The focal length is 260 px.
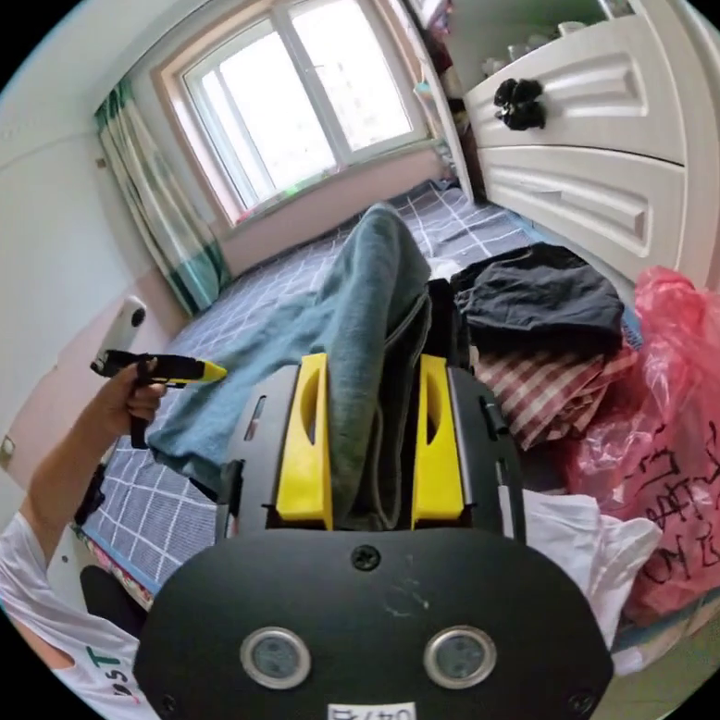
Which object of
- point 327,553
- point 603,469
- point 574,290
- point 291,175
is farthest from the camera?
point 291,175

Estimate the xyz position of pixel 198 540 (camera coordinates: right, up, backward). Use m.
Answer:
(-0.310, -0.331, -0.365)

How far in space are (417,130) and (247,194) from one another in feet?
4.253

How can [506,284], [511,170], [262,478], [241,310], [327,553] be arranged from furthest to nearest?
[241,310], [511,170], [506,284], [262,478], [327,553]

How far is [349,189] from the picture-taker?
1418mm

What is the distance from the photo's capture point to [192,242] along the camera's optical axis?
1564mm

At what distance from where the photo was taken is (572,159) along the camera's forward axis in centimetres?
30.3

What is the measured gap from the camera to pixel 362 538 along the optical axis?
0.048 m

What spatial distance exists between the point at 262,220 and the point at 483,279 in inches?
67.02

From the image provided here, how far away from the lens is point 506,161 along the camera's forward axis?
1.926 feet

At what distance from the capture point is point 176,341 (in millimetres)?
1536

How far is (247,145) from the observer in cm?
143.0

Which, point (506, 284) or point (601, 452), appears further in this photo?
point (506, 284)

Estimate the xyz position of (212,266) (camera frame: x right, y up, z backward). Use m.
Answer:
(-1.132, 0.693, -1.737)

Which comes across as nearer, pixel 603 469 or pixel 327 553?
pixel 327 553

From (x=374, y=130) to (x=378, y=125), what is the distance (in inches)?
1.80

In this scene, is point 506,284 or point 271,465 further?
point 506,284

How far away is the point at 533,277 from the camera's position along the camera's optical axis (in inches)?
12.25

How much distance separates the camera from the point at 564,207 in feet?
1.368

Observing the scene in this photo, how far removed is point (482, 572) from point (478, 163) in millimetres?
1227

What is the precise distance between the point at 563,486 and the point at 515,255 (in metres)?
0.350

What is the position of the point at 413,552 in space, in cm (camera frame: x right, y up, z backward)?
(1.0, -4.0, -4.4)

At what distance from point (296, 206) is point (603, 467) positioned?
185.7 cm
